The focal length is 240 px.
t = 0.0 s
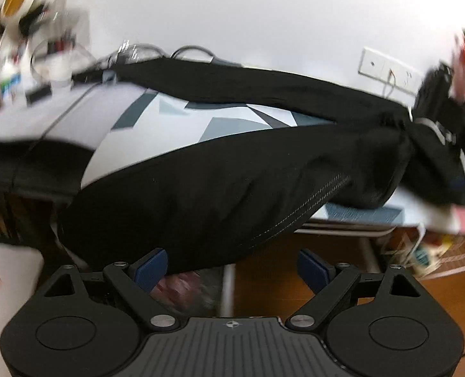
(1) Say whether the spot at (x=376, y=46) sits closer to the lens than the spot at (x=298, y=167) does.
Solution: no
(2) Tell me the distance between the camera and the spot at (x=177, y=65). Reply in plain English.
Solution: The spot at (x=177, y=65) has a depth from the camera of 50.1 centimetres.
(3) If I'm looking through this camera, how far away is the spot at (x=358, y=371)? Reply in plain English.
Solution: Measured from the camera, the spot at (x=358, y=371) is 3.6 centimetres away.
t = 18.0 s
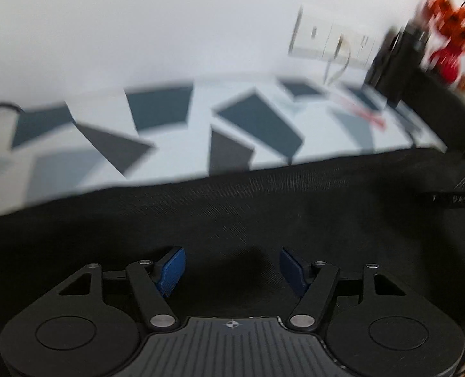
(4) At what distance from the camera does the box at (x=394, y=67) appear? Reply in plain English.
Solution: Seen from the camera, the box at (x=394, y=67) lies at a depth of 42.9 centimetres.
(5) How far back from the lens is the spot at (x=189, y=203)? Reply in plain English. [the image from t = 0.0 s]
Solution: Measured from the camera, the spot at (x=189, y=203) is 21.3 centimetres away.
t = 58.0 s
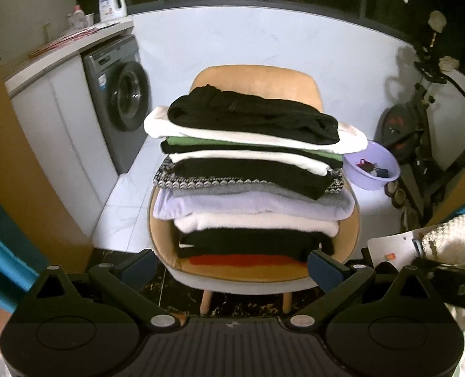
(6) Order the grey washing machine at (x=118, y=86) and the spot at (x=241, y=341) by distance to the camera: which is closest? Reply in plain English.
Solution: Of the grey washing machine at (x=118, y=86) and the spot at (x=241, y=341), nearest the camera position is the spot at (x=241, y=341).
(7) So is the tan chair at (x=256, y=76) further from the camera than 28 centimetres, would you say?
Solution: yes
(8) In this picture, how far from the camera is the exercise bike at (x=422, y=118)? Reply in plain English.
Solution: In camera coordinates, the exercise bike at (x=422, y=118) has a depth of 114.3 centimetres.
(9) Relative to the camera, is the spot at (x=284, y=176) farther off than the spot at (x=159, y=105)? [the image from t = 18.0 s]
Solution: no
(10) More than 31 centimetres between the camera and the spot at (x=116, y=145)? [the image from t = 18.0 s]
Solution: no
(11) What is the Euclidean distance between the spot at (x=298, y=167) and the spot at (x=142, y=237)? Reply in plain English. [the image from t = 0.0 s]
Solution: The estimated distance from the spot at (x=142, y=237) to the spot at (x=298, y=167) is 17.0 centimetres.
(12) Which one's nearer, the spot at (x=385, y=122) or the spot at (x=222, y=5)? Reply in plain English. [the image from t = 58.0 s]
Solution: Weighing the spot at (x=385, y=122) against the spot at (x=222, y=5) for camera distance, the nearer is the spot at (x=222, y=5).
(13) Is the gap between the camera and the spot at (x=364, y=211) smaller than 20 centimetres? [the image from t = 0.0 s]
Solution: no
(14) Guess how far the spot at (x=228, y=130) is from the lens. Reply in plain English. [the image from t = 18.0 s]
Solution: The distance between the lens and the spot at (x=228, y=130) is 27.9 centimetres.
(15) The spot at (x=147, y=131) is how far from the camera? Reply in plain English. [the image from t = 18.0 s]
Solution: The distance between the lens and the spot at (x=147, y=131) is 25.6 centimetres.
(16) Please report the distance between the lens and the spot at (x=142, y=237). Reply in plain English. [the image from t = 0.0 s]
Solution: The estimated depth of the spot at (x=142, y=237) from the camera is 21.5 centimetres.
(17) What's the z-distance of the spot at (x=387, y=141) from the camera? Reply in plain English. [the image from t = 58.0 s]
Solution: The spot at (x=387, y=141) appears at a camera distance of 155.2 centimetres.
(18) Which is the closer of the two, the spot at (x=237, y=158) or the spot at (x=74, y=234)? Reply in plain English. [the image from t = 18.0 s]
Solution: Of the spot at (x=237, y=158) and the spot at (x=74, y=234), the lower depth value goes to the spot at (x=74, y=234).
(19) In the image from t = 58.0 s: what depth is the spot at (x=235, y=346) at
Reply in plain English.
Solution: Relative to the camera, the spot at (x=235, y=346) sits at a depth of 5.0 centimetres.
